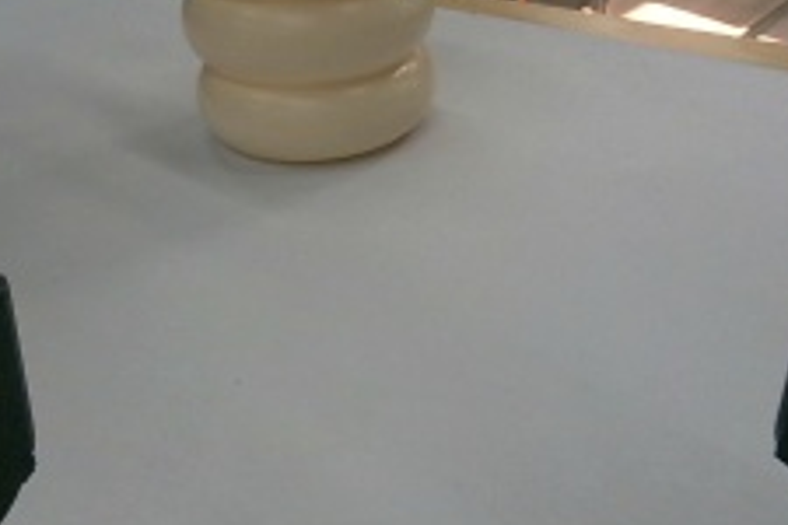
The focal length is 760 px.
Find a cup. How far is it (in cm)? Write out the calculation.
Location: (309, 19)
Opposite edges: (187, 29), (425, 29)
Span in pixels = 425 - 187 = 238 px
Actual span ~ 9.2 cm
Depth = focal length * actual span / span in pixels = 760 * 9.2 / 238 = 29.4 cm
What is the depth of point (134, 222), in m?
0.28
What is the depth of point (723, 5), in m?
2.60
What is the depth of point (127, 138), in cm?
34.7
